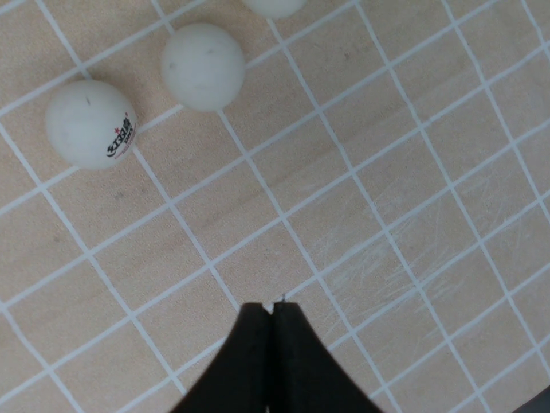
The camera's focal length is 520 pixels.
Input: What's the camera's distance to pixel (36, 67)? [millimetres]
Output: About 248 millimetres.
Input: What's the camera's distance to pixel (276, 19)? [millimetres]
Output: About 276 millimetres.
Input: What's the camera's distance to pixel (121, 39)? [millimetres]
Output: About 257 millimetres.
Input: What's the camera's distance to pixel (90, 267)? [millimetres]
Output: About 259 millimetres.
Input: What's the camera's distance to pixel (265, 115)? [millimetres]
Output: About 277 millimetres.
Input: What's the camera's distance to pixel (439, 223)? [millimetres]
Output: About 308 millimetres.
